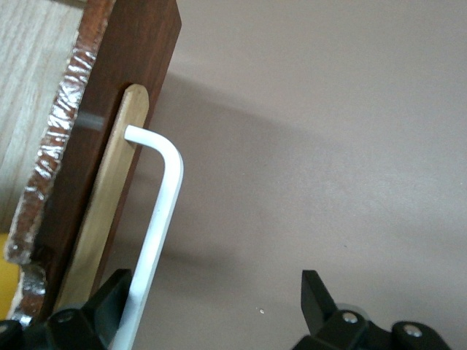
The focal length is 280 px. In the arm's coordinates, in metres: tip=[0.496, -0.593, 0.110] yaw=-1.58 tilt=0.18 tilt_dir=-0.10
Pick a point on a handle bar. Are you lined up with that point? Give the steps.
Handle bar: pixel (162, 219)
Spot straight below the gripper: (224, 250)
Error right in the image ≈ -0.023 m
Error up in the image ≈ 0.040 m
Image right, in the arm's axes = (cos(yaw), sin(yaw)) = (cos(-1.58), sin(-1.58)) = (-0.009, -1.000)
Image up, in the arm's axes = (-sin(yaw), cos(yaw)) = (1.000, -0.009)
Move = error right * image right + error up * image up = -0.023 * (-0.009, -1.000) + 0.040 * (1.000, -0.009) = (0.040, 0.023) m
Goal = tip + move = (0.496, -0.593) + (0.040, 0.023) = (0.536, -0.570) m
Length of the move = sqrt(0.040^2 + 0.023^2) = 0.046 m
Lined up (within 0.02 m)? 0.046 >= 0.02, so no
